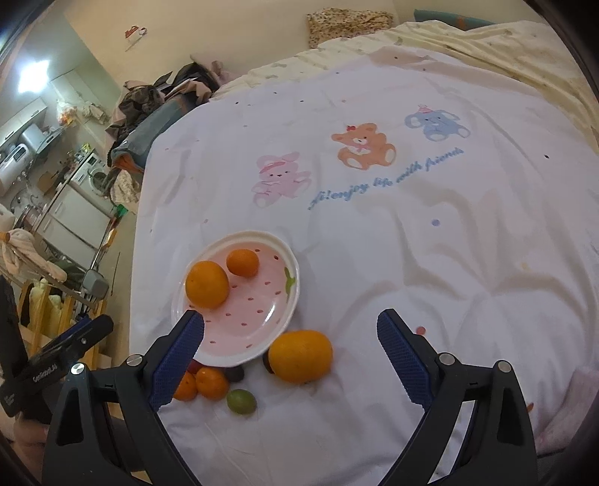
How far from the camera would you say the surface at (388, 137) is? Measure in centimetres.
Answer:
35 cm.
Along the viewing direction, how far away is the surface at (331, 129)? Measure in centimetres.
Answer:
42 cm.
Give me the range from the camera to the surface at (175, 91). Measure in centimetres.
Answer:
74 cm.
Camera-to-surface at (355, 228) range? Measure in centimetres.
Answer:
29 cm.
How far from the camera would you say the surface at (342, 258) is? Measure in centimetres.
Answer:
27 cm.
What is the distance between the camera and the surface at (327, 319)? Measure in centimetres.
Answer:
24 cm.
